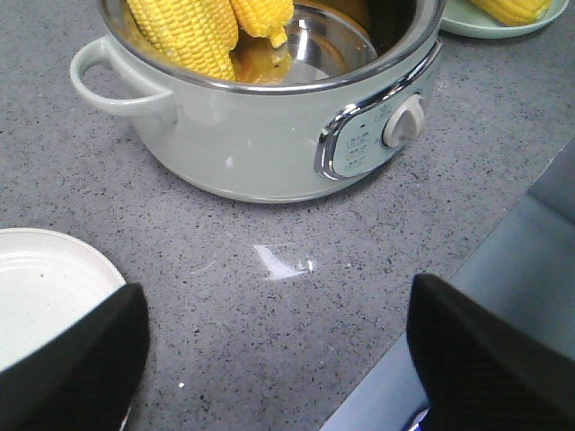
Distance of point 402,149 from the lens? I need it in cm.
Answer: 40.0 cm
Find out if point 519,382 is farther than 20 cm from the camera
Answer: no
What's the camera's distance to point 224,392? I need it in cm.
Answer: 29.0 cm
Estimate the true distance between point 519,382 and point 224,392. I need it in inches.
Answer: 9.8 in
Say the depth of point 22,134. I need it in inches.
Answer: 16.1 in
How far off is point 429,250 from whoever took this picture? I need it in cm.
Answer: 34.6 cm
